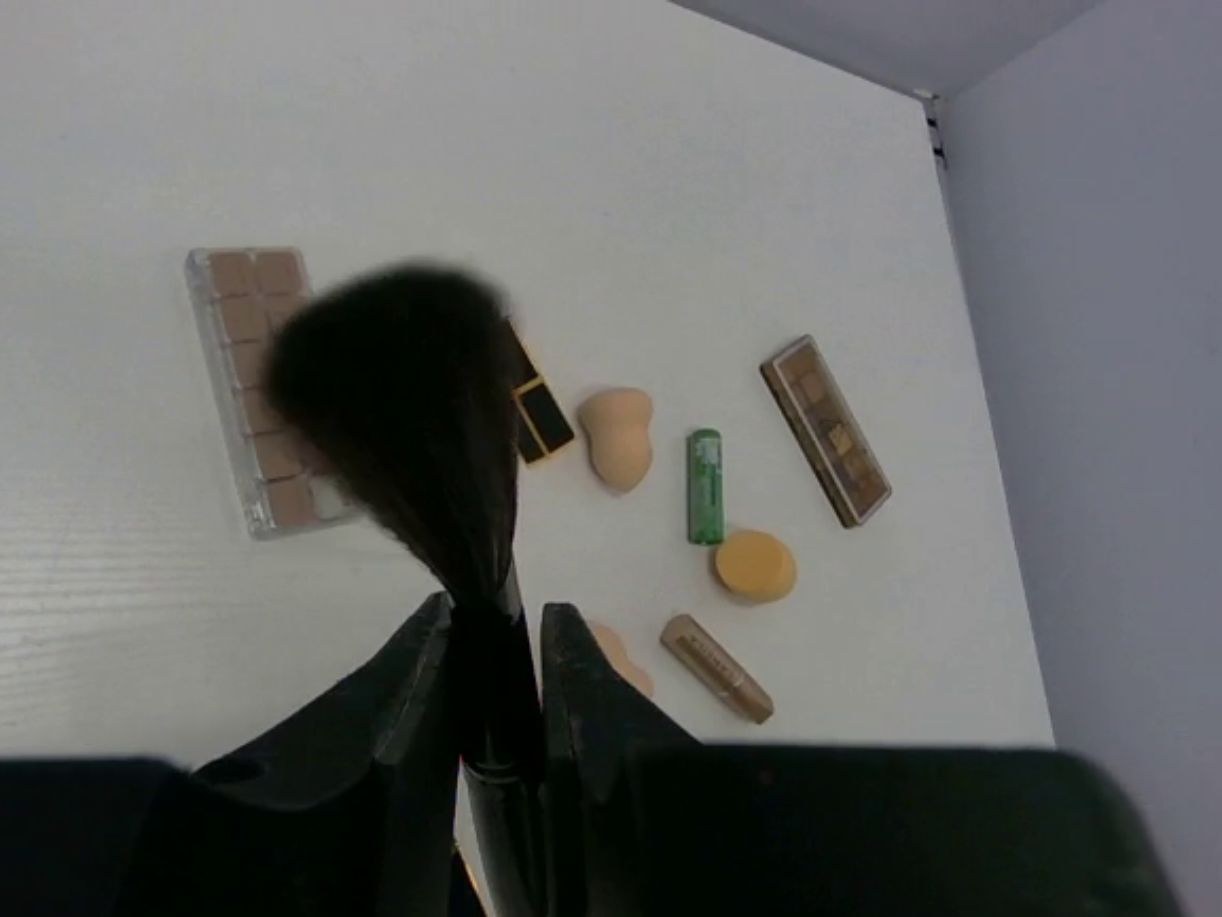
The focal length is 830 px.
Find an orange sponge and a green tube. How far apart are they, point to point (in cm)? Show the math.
Orange sponge: at (755, 564), depth ≈ 47.2 cm
Green tube: at (708, 483), depth ≈ 48.1 cm
Difference in the image plane ≈ 5.2 cm
Depth difference = 48.1 − 47.2 = 0.9 cm
Total distance = √(difference in the image plane² + depth difference²) = √(5.2² + 0.9²) = 5.3 cm
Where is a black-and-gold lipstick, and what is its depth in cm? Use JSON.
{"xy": [545, 416], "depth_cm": 42.2}
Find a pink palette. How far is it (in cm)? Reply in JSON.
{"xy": [250, 392], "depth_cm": 35.6}
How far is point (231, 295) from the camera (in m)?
0.359
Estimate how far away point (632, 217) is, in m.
0.509
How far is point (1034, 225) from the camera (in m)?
0.710
